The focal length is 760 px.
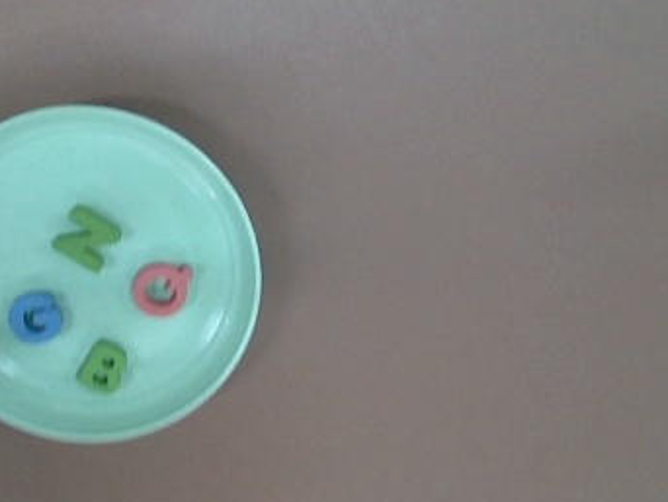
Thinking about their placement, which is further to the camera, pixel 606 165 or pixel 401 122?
pixel 606 165

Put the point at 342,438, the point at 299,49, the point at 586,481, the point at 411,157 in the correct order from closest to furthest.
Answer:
the point at 299,49
the point at 411,157
the point at 342,438
the point at 586,481

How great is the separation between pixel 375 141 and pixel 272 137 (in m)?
0.060

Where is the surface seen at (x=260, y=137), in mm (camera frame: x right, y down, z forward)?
(-43, -65, 434)

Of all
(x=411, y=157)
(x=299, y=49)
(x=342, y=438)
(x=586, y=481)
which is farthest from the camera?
(x=586, y=481)

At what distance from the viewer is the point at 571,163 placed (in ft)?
1.547

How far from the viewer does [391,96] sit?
441 millimetres

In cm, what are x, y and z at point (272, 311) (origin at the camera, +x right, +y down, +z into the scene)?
(-3.8, 3.7, 46.4)

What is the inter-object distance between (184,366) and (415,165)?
0.183 metres

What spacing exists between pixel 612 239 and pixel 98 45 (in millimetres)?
328

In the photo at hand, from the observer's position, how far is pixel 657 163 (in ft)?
1.577

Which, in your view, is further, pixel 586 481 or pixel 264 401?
pixel 586 481

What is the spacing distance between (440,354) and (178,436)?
175 mm

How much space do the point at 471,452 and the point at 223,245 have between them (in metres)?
0.221

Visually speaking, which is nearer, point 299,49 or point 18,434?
point 299,49

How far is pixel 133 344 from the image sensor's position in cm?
45.0

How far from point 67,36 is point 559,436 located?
1.315 feet

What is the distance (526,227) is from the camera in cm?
47.8

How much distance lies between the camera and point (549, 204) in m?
0.476

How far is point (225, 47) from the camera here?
1.366ft

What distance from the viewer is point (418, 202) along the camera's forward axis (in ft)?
1.513

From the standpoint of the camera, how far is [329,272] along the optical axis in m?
0.463

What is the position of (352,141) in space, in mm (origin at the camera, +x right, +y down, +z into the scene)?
(10, -63, 444)
